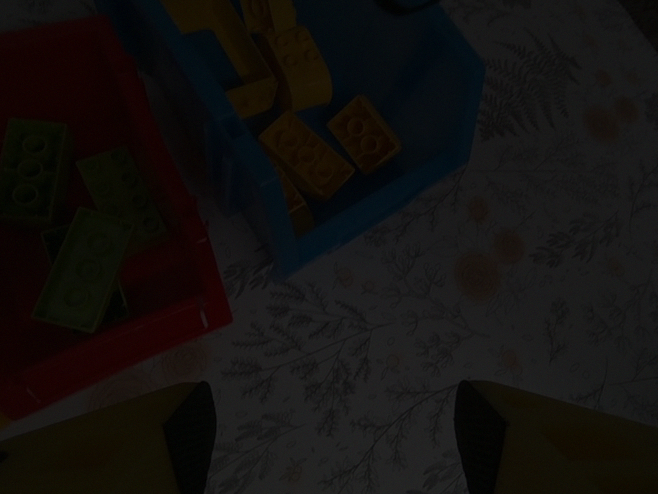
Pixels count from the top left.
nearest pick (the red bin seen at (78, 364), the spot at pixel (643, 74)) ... The red bin seen at (78, 364)
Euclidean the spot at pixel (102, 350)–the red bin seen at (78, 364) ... 13 millimeters
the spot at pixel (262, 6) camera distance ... 296 millimeters
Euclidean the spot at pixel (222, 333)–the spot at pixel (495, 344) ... 200 millimeters
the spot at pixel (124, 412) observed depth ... 76 millimeters
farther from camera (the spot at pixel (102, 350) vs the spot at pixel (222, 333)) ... The spot at pixel (222, 333)
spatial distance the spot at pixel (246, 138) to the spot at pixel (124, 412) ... 145 millimeters
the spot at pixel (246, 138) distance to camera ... 197 millimeters
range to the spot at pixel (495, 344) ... 325 millimeters
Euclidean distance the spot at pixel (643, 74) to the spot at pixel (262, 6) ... 403 millimeters
